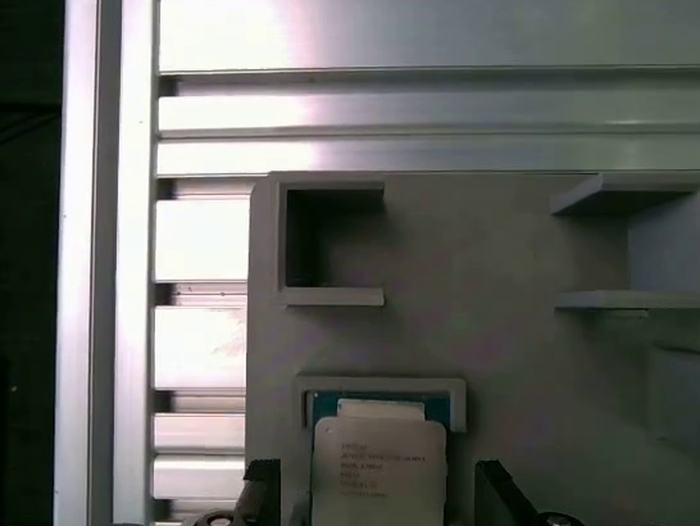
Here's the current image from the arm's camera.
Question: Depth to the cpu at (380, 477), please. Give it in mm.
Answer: 161

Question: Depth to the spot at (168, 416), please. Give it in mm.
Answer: 188

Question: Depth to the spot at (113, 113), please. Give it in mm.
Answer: 197

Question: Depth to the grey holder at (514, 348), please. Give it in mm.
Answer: 178

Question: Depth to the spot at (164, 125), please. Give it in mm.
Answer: 196

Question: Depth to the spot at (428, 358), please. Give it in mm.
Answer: 179

